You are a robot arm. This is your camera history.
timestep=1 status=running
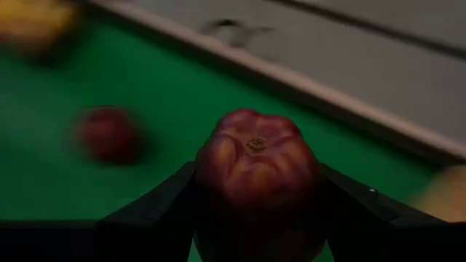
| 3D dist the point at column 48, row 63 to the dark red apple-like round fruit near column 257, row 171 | 0.480 meters |
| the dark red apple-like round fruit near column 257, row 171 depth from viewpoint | 0.077 meters |
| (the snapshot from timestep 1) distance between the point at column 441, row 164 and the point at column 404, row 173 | 0.035 meters |
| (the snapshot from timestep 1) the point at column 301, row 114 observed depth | 0.299 meters |
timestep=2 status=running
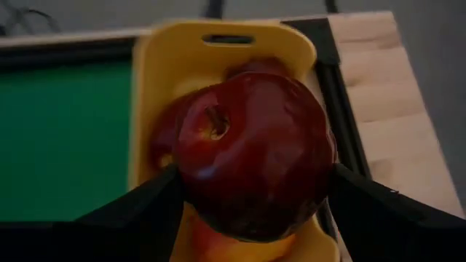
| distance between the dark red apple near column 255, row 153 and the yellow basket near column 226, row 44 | 0.164 meters |
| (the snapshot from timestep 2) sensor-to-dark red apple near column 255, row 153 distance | 0.080 meters |
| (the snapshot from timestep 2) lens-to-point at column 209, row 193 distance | 0.085 meters |
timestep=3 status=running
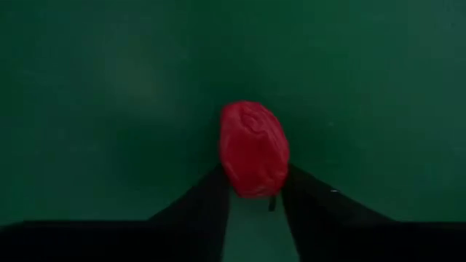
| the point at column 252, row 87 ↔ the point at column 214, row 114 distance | 0.021 meters |
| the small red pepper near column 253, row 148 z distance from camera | 0.092 meters |
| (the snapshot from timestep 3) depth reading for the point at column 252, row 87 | 0.105 meters |
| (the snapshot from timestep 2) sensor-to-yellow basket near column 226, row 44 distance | 0.217 meters |
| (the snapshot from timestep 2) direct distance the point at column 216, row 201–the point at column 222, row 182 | 0.008 meters |
